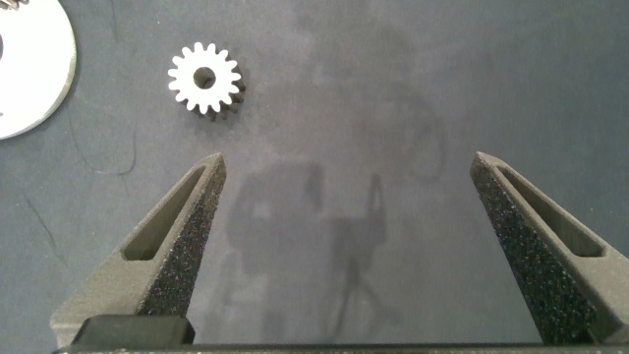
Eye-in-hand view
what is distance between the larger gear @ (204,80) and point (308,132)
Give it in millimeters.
88 mm
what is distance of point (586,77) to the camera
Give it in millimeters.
289 mm
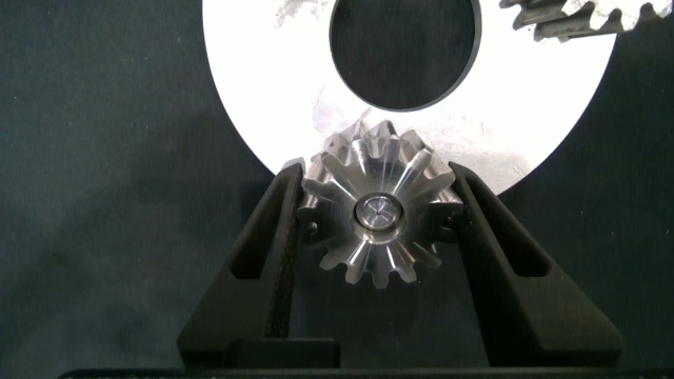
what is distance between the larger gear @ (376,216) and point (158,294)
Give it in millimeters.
126 mm
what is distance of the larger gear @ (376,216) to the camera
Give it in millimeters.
102 mm
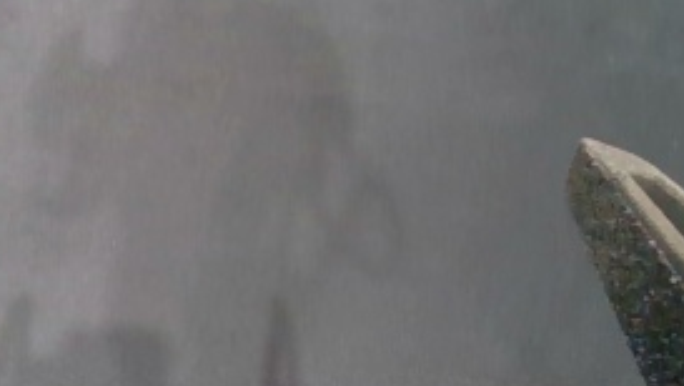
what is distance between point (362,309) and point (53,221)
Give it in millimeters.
132 mm
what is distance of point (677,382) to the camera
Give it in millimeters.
107 mm
